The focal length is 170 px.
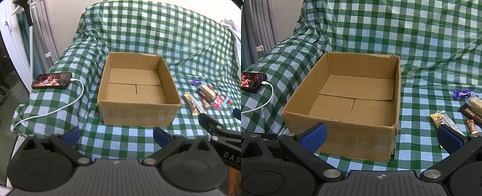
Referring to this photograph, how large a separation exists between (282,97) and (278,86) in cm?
3.6

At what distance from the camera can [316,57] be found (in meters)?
0.696

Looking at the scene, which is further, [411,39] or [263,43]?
[263,43]

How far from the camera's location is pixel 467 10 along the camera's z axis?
21.98 inches

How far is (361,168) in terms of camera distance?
1.322 ft

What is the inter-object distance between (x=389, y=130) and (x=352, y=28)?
1.759 ft

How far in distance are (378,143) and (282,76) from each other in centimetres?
37.6

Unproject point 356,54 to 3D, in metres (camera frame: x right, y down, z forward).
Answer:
(-0.020, -0.159, 0.615)

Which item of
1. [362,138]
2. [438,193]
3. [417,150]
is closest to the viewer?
[438,193]

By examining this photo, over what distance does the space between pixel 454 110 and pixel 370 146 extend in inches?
13.48

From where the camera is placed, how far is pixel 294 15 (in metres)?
0.932

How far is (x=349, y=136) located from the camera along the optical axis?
0.373m

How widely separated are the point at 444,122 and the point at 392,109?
0.543ft

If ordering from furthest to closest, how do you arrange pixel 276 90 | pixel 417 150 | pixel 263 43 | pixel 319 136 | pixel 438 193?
pixel 263 43, pixel 276 90, pixel 417 150, pixel 319 136, pixel 438 193

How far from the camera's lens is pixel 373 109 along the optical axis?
1.740 feet

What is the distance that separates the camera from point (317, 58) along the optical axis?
70.5 cm

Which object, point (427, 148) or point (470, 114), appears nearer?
point (427, 148)

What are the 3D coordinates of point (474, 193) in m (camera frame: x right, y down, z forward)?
(0.035, 0.033, 0.040)

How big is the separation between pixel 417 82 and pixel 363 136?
39.9 centimetres

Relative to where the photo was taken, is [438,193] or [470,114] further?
[470,114]

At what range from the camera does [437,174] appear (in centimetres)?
5.6

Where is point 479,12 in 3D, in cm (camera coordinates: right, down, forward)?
(51.3, -37.6, 54.6)

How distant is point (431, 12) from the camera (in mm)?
606
